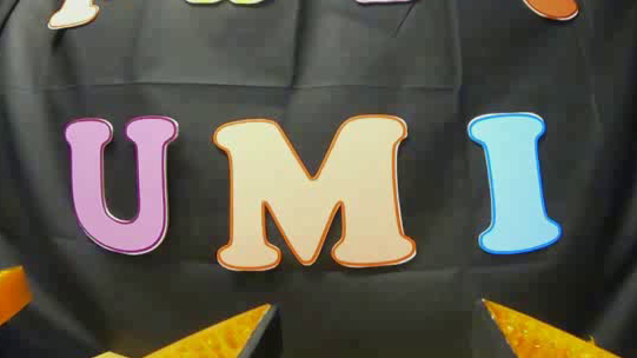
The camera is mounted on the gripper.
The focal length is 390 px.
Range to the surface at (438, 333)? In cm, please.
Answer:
65.3cm.
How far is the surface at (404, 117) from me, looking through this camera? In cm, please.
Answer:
70.6cm.
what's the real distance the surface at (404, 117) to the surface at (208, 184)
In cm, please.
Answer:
40.6cm.
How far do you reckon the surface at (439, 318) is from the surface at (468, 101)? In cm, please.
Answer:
49.2cm.
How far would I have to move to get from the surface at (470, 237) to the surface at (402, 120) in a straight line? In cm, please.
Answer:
28.6cm.
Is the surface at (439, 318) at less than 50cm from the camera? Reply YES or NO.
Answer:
NO.
